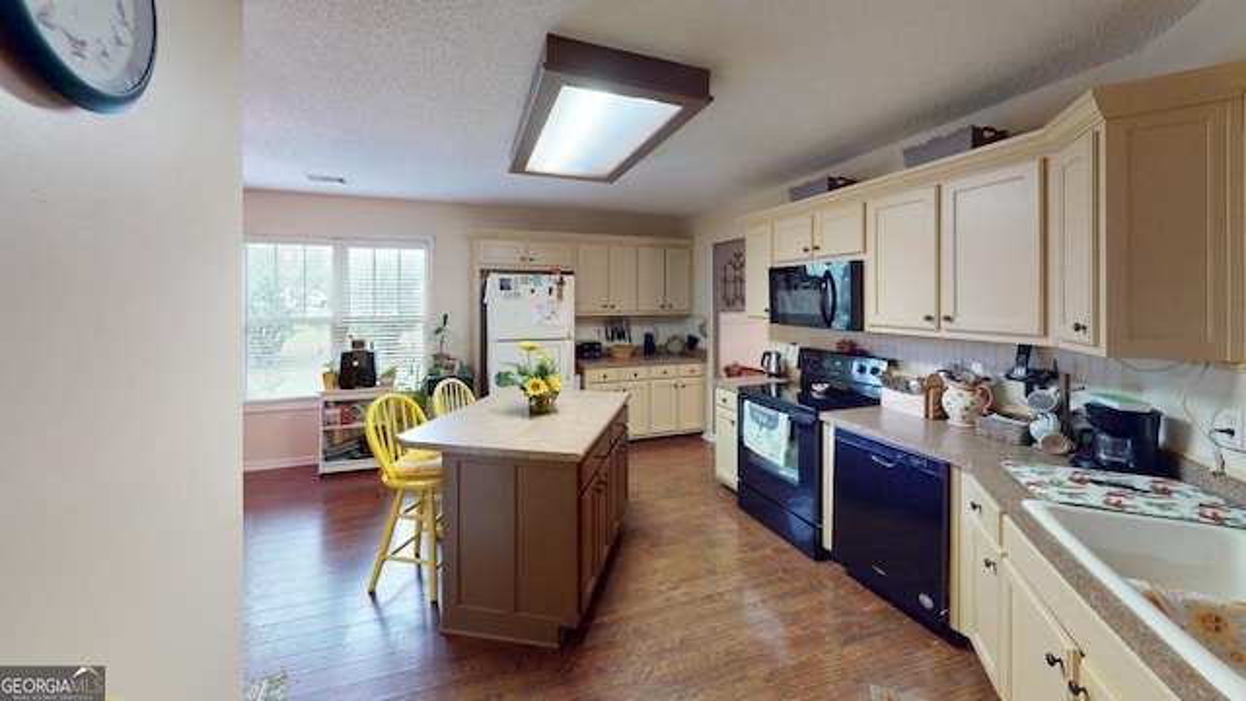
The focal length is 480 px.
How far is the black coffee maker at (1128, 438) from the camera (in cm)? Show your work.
Edges: (1072, 453), (1172, 464)
True span ~ 36.1 cm
Span in pixels = sqrt((1172 - 1072)**2 + (464 - 453)**2) = 101 px
Distance = focal length * true span / span in pixels = 480 * 36.1 / 101 = 171.6 cm
